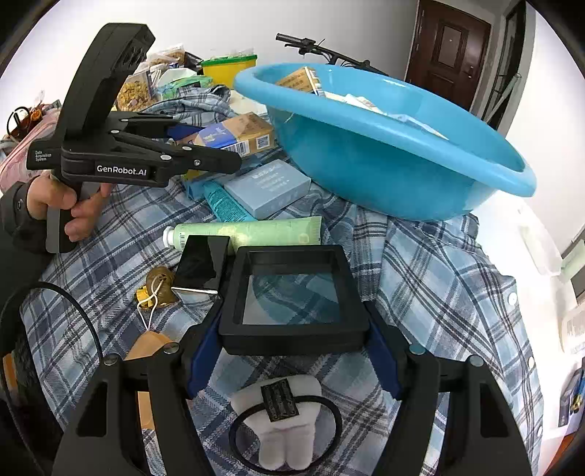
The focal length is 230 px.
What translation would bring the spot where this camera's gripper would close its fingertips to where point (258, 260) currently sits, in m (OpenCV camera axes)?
(-0.022, -0.027, 0.015)

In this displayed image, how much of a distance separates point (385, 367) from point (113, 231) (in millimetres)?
248

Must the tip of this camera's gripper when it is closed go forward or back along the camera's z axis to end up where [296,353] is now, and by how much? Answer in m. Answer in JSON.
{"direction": "back", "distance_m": 0.029}

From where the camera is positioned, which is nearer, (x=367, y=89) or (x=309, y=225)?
(x=309, y=225)

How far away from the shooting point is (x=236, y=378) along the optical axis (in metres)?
0.111

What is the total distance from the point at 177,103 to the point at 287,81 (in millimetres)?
210

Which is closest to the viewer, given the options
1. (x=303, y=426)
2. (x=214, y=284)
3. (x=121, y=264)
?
(x=303, y=426)

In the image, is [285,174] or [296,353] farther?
[285,174]

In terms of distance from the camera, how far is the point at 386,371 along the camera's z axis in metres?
0.071

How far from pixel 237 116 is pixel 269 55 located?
1.103m

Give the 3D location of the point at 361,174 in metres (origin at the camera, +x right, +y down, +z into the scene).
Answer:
(0.048, -0.049, 0.146)

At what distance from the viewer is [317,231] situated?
15.5 centimetres

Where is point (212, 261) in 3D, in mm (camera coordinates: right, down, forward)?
(-49, 10, 134)

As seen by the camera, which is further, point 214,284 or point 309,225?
point 309,225

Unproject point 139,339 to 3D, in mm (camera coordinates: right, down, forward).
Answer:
(-94, 58, 107)

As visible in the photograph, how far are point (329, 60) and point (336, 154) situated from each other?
86.9 cm

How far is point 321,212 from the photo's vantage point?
7.52 inches

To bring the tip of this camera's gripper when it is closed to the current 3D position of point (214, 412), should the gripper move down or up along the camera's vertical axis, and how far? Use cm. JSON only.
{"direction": "down", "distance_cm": 5.6}

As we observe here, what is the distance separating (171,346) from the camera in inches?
2.82

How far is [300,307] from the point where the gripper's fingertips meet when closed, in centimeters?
0.4

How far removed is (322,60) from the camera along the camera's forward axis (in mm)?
1126

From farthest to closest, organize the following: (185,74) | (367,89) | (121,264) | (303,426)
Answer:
(185,74)
(367,89)
(121,264)
(303,426)

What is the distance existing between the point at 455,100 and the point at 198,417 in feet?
14.075

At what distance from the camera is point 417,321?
138mm

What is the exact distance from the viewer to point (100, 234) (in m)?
0.173

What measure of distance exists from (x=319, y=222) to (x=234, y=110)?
0.340 meters

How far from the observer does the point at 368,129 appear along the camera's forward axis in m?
0.091
